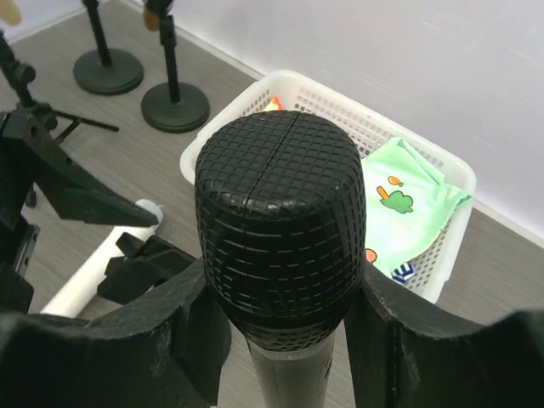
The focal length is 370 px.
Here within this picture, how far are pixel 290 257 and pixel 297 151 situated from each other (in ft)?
0.080

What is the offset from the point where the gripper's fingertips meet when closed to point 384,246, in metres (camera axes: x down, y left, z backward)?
(0.035, -0.139, -0.313)

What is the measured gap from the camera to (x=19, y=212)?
250mm

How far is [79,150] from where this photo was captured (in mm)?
570

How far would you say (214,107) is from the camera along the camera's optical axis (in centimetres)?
65.6

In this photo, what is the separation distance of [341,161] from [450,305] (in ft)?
1.665

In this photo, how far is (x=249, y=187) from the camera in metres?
0.078

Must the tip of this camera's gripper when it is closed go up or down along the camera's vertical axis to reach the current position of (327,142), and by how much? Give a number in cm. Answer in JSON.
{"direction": "up", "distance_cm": 3.5}

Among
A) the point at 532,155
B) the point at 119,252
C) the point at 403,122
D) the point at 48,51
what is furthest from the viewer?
the point at 48,51

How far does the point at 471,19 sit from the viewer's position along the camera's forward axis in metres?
0.469

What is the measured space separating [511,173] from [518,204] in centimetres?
6.4

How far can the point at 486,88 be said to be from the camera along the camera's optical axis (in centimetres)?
51.2

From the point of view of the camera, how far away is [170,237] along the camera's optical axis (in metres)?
0.510

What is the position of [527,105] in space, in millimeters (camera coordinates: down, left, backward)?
(-138, -360, -494)

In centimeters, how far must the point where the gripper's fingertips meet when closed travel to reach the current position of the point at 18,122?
19.6

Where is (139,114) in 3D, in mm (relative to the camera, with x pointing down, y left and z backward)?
(-149, 218, -626)

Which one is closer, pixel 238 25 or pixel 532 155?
pixel 532 155

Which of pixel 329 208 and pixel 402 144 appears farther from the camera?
pixel 402 144

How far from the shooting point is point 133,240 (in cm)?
27.6

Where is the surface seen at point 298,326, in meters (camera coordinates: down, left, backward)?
(0.033, -0.007, -0.097)

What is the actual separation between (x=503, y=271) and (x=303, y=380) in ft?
1.777

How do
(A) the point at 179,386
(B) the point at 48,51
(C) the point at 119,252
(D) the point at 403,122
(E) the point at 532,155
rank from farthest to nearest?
(B) the point at 48,51 → (D) the point at 403,122 → (E) the point at 532,155 → (C) the point at 119,252 → (A) the point at 179,386

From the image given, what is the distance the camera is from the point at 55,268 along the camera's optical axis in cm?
46.9

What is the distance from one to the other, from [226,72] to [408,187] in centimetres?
40.8

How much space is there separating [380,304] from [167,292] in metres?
0.053

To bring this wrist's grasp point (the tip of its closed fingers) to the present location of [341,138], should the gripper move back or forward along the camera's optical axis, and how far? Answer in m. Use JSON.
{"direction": "back", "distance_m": 0.061}

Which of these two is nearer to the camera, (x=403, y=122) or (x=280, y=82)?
(x=280, y=82)
